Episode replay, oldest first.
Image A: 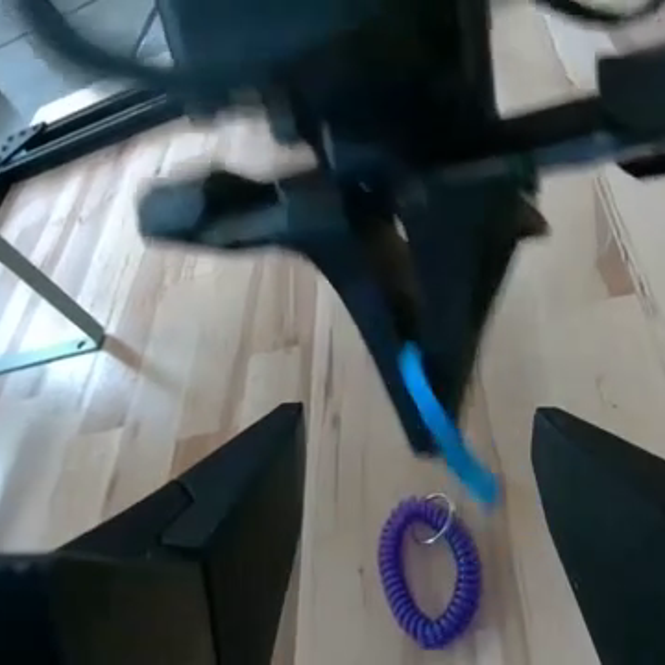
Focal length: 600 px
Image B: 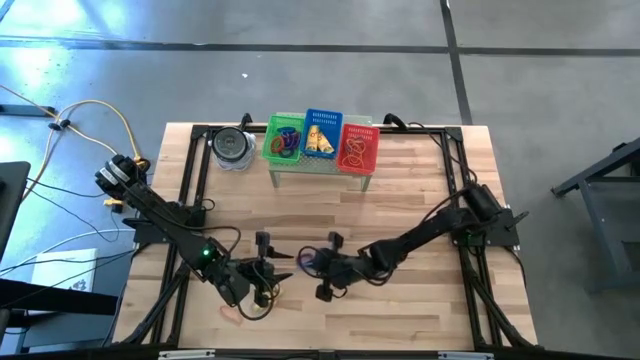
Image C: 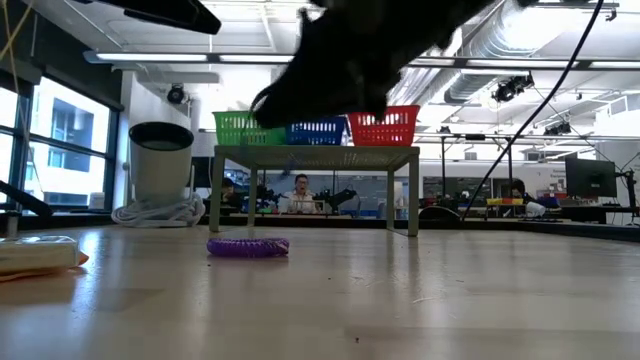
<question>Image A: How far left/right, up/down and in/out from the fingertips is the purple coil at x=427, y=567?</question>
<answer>Right: 17 millimeters, then down: 123 millimeters, then forward: 108 millimeters.</answer>
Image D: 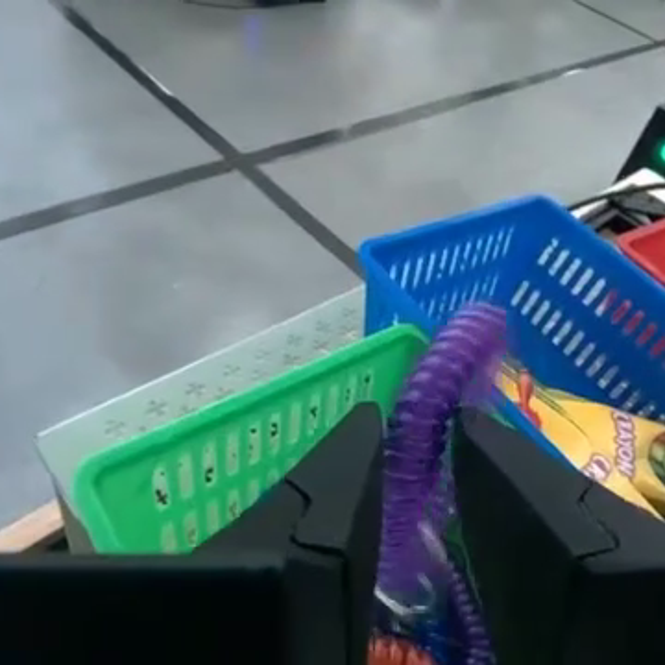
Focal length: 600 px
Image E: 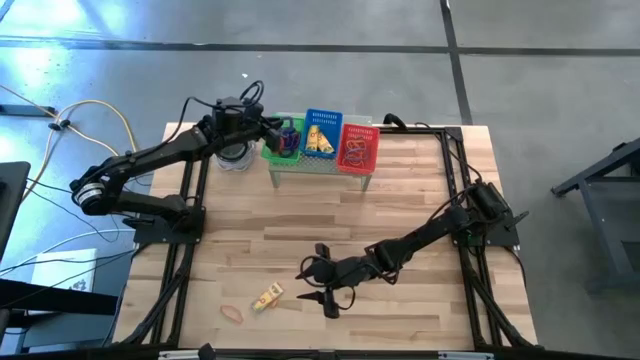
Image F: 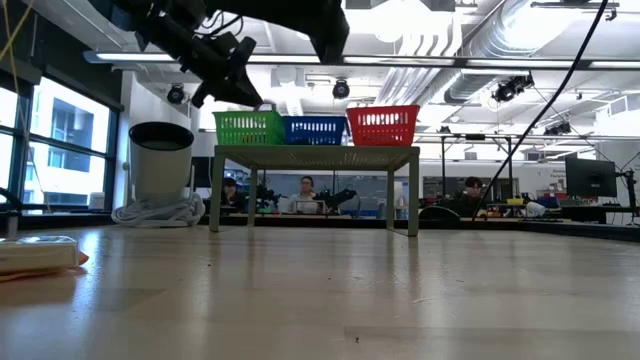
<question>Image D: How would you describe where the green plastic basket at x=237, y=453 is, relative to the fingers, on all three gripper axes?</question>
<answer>Left: 45 millimeters, then down: 32 millimeters, then forward: 49 millimeters.</answer>
